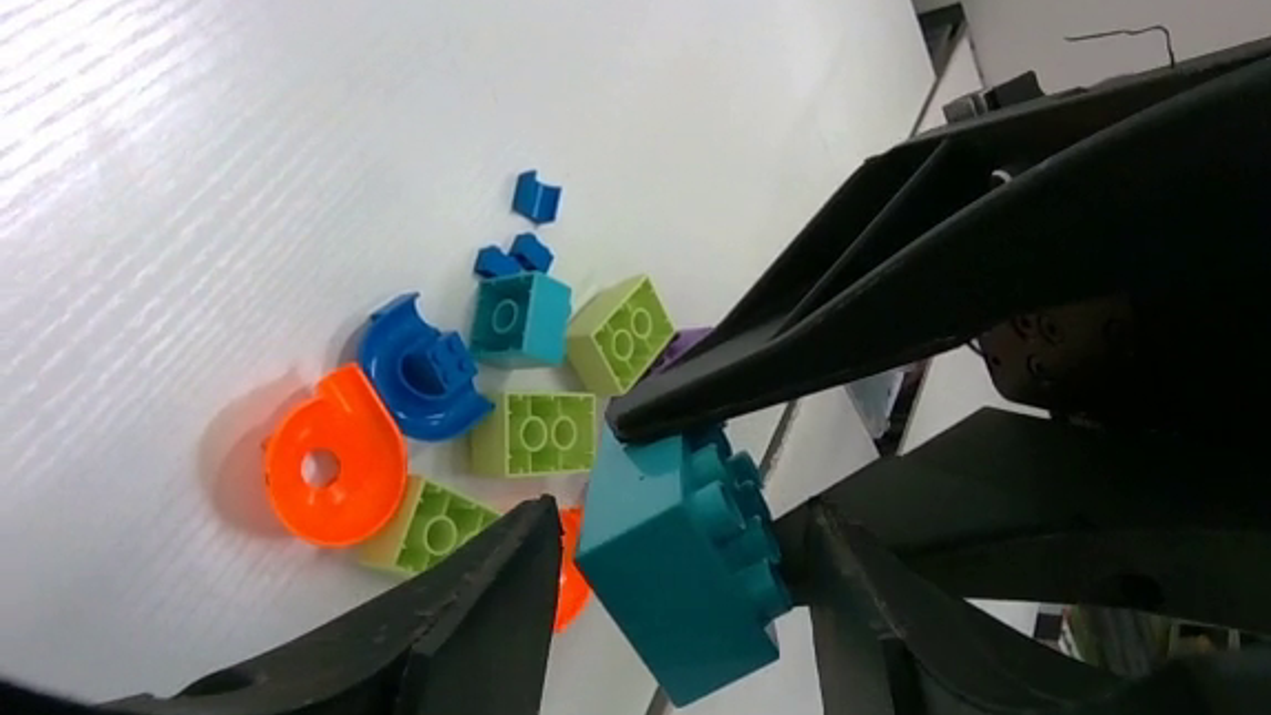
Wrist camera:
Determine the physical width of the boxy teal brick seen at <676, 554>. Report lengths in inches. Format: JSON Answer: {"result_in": 1.1}
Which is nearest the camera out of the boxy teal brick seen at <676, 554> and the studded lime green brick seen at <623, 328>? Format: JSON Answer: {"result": "boxy teal brick"}
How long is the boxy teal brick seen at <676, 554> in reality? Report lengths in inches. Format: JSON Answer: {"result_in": 1.7}
